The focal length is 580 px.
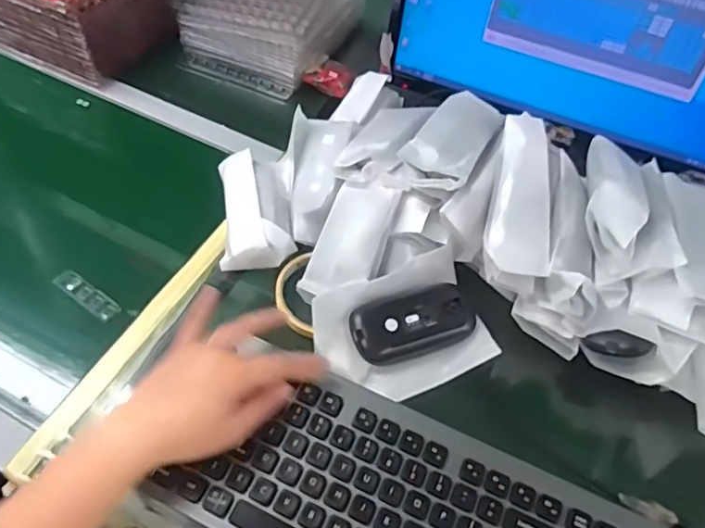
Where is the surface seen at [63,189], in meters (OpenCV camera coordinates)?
(-0.830, -0.218, 1.660)

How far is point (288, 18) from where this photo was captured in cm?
85.1

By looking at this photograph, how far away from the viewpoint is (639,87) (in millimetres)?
675

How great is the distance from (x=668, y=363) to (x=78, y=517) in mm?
419

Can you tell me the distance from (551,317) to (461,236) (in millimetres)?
102

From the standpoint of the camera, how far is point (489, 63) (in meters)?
0.739

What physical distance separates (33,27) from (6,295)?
41.49 inches

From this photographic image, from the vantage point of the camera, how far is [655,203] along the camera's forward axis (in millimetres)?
475

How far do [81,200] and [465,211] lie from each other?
1520 millimetres

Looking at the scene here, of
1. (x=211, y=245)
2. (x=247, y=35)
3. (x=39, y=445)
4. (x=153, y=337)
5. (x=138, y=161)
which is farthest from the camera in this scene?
(x=138, y=161)

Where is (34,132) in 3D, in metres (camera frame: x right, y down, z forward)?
(-0.846, -0.352, 1.532)

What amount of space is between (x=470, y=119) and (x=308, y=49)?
404mm

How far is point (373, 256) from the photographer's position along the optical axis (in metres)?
0.513

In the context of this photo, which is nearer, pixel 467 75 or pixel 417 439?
pixel 417 439

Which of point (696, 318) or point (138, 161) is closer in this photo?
point (696, 318)

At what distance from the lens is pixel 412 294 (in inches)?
20.08

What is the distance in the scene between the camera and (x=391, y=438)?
435 millimetres

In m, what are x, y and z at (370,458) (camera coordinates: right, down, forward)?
(0.013, 0.140, 0.427)

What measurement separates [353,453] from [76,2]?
2.260 feet

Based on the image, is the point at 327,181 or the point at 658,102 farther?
the point at 658,102

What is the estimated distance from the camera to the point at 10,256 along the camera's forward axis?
1611mm

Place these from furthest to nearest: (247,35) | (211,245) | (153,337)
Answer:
(247,35) → (211,245) → (153,337)

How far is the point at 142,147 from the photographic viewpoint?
5.903ft
